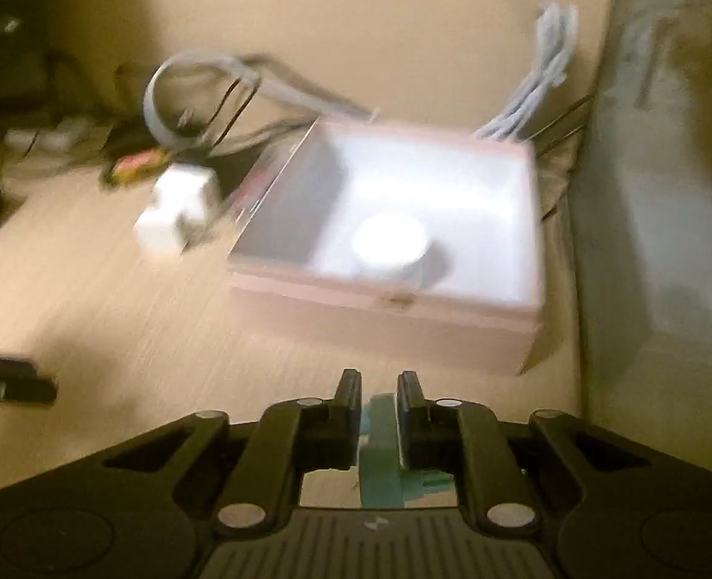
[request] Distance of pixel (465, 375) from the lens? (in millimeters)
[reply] 302mm from the camera.
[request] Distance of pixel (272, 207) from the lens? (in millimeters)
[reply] 333mm from the camera.
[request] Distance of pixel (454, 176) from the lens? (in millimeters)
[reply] 407mm from the camera.
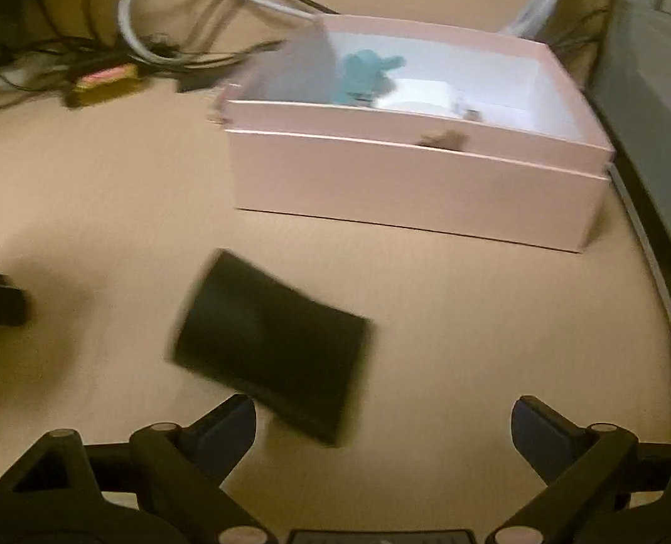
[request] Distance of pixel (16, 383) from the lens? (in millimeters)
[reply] 180mm from the camera.
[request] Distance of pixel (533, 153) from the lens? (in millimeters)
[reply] 207mm from the camera.
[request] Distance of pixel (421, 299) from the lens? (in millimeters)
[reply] 219mm from the camera.
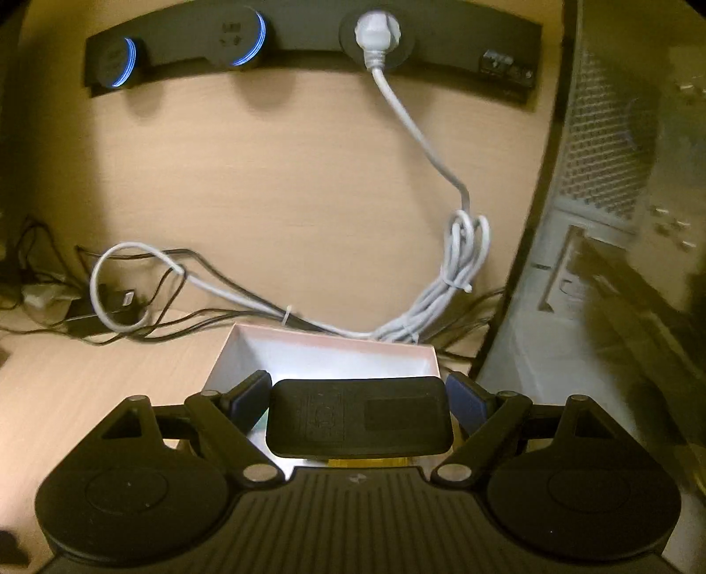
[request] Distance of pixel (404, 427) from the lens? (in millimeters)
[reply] 110mm from the camera.
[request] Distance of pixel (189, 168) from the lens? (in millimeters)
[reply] 302mm from the camera.
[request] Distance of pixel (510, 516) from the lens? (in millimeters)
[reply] 42mm from the camera.
